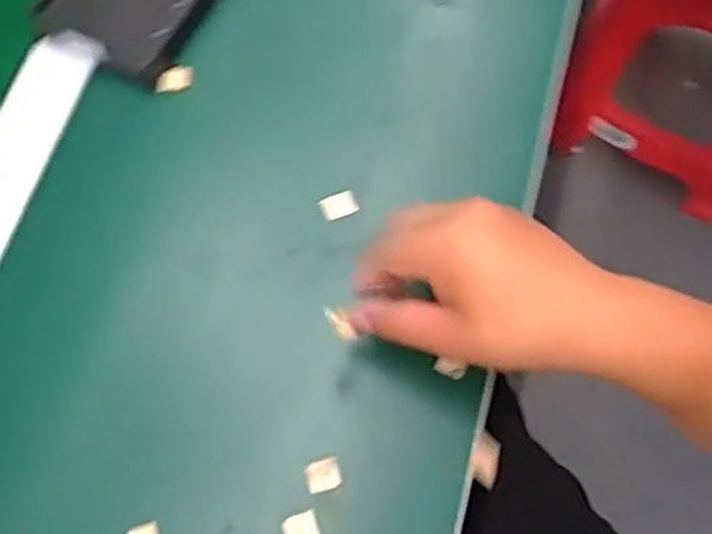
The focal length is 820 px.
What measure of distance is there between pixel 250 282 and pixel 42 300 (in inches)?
4.58

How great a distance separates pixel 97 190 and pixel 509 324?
0.861ft

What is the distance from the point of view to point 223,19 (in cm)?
57.2

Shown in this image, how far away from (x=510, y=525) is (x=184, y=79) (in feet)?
1.50

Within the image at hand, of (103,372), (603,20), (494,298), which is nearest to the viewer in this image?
(494,298)

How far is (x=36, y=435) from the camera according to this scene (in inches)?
17.46

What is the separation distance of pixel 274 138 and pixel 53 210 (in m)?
0.14

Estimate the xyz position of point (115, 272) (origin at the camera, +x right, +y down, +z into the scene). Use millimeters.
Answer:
(-141, 4, 486)

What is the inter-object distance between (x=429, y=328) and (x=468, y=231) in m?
0.05

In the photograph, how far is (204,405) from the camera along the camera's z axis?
18.50 inches

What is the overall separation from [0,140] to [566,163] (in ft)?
3.38

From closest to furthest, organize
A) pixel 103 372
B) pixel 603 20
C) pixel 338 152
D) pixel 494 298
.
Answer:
pixel 494 298
pixel 103 372
pixel 338 152
pixel 603 20

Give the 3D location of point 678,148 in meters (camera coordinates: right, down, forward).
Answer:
(0.487, -0.179, 1.215)

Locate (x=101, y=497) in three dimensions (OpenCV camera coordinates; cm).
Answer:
(-13.6, 12.4, 44.0)

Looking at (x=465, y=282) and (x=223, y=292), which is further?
(x=223, y=292)

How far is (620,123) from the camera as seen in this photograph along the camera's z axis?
126.0 cm

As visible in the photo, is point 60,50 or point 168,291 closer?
point 168,291

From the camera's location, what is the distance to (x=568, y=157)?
1.37 m

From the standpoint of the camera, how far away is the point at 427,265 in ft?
1.35

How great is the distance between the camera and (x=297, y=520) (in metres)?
0.44

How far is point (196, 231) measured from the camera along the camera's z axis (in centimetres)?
50.4

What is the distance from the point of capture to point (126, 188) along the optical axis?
1.656 ft
